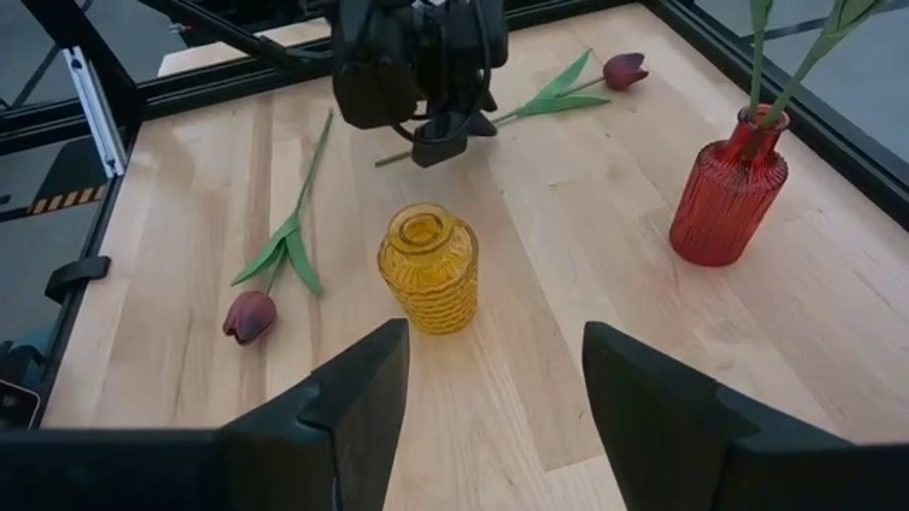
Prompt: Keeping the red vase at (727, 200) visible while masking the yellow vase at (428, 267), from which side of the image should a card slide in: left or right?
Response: left

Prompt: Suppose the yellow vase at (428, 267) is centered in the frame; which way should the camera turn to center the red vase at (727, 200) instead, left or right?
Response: right

